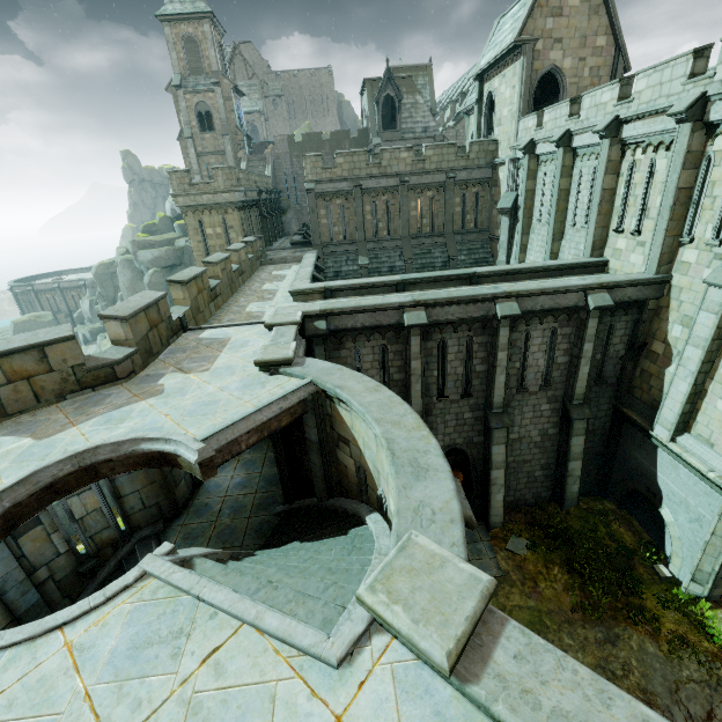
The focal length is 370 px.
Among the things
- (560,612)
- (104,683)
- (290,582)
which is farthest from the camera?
(560,612)

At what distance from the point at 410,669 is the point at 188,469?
4.99 metres

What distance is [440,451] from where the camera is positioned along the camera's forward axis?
553cm

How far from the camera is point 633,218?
14.4 meters

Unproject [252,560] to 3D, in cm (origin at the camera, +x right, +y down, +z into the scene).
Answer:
(-149, 274, 510)

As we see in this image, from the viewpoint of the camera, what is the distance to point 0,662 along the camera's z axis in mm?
3504

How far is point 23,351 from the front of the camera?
762cm

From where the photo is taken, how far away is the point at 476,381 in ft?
47.6

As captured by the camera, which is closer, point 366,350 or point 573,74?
point 366,350

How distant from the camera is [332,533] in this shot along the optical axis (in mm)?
7029

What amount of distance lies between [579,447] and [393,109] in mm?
48666

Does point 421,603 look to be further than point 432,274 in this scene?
No

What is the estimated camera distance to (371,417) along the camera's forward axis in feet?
21.4

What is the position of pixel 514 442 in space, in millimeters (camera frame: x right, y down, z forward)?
(6481, 3446, 15679)

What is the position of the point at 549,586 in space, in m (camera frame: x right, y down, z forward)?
(6.94, 8.31, 13.73)

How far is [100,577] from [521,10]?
104 ft

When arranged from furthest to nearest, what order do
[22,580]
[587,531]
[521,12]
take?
1. [521,12]
2. [587,531]
3. [22,580]

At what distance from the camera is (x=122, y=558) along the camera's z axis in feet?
32.3

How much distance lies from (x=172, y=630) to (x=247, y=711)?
113 centimetres

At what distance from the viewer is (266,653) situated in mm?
3396

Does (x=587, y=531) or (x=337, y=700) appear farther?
(x=587, y=531)

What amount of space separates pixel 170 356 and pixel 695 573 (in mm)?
18068

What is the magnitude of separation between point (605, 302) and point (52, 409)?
1605 cm
